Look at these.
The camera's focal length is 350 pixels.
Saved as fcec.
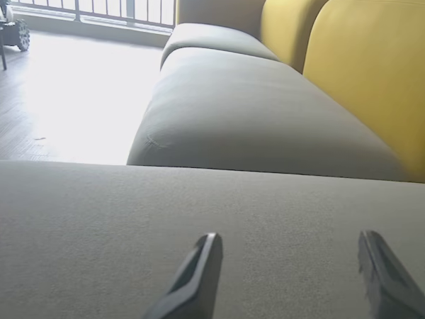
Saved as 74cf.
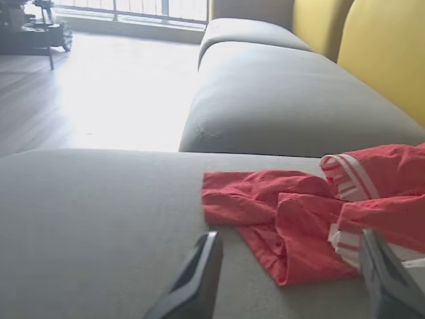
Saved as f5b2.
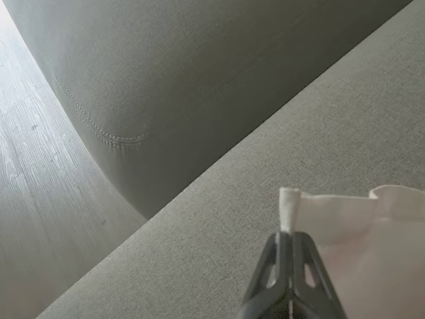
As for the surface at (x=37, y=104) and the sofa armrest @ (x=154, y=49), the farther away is the surface at (x=37, y=104).
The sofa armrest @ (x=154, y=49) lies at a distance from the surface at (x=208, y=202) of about 22.6 cm.
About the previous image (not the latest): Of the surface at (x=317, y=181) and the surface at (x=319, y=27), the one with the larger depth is the surface at (x=319, y=27).
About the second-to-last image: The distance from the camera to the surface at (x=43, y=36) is 277.7 cm.
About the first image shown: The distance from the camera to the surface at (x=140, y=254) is 29.7 cm.
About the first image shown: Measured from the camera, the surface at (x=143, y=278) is 27.2 cm away.
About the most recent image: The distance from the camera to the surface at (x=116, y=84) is 42.0 cm.
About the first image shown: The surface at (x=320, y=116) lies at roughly 83.7 cm from the camera.
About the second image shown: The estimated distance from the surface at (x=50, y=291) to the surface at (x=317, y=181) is 23.9 cm.
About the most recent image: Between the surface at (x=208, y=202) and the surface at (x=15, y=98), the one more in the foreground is the surface at (x=208, y=202).
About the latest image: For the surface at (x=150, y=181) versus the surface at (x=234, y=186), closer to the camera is the surface at (x=234, y=186).
